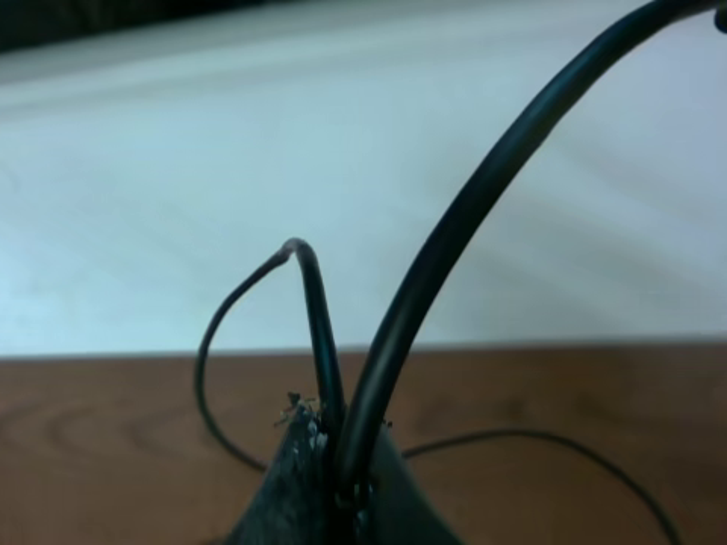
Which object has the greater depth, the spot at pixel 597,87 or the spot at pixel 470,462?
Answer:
The spot at pixel 470,462.
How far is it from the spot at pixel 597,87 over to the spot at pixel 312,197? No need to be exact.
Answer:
Approx. 22 cm.
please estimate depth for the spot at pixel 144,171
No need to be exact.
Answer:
Approx. 41 cm.
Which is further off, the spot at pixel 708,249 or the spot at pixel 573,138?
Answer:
The spot at pixel 708,249.
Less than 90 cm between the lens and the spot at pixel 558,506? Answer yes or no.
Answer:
Yes.
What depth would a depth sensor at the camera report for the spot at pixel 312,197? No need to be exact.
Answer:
Approx. 42 cm.
